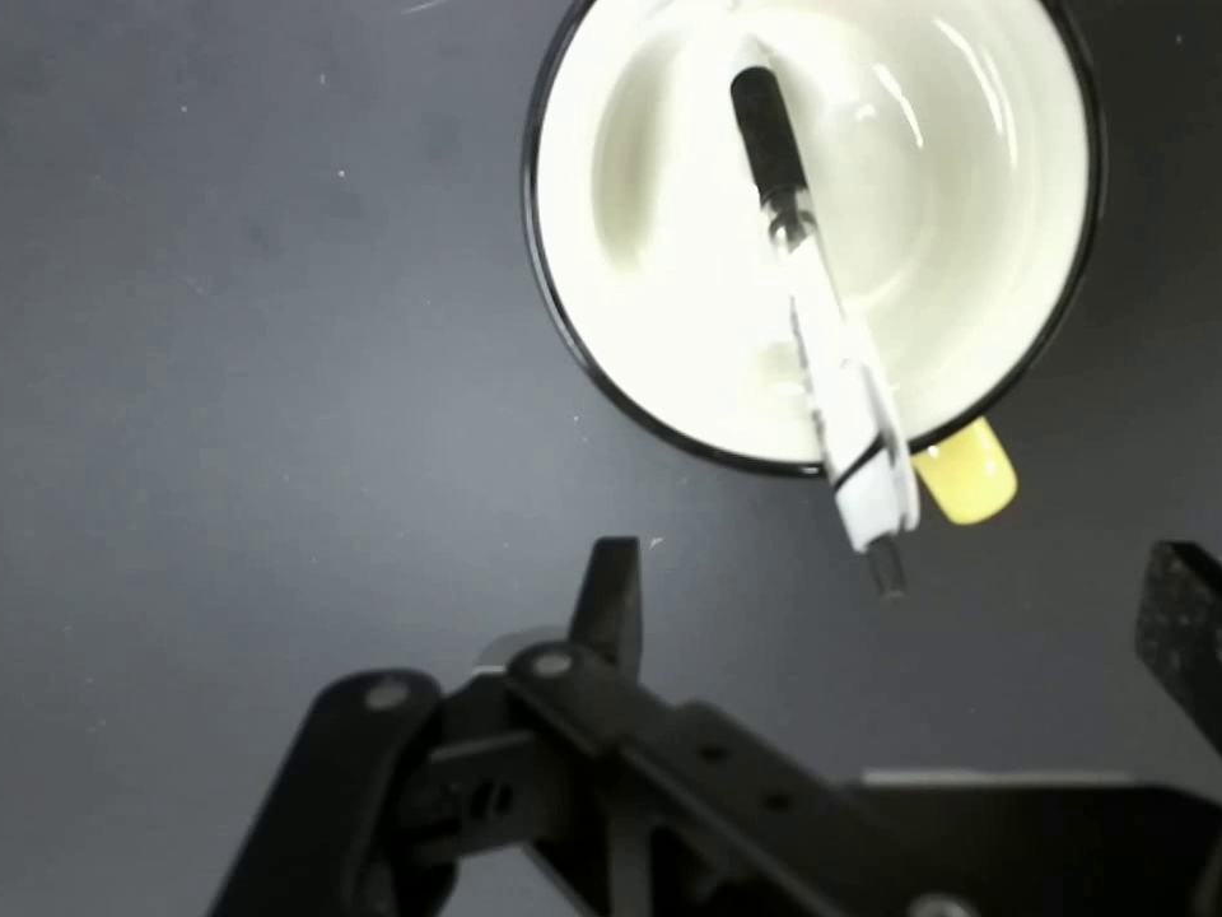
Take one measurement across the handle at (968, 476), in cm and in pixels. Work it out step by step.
Real size ≈ 1.7 cm
Opposite edges: (933, 496), (1006, 456)
Apparent size = √((1006 - 933)² + (496 - 456)²) = 83 px
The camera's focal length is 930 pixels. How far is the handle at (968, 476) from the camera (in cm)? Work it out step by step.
Depth = focal length · real size / apparent size = 930 · 1.7 / 83 = 19.0 cm
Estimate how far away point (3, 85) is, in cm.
22.9
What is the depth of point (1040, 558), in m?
0.27
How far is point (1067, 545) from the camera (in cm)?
26.9
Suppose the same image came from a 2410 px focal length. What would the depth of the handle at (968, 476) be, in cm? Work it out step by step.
Depth = focal length · real size / apparent size = 2410 · 1.7 / 83 = 49.4 cm
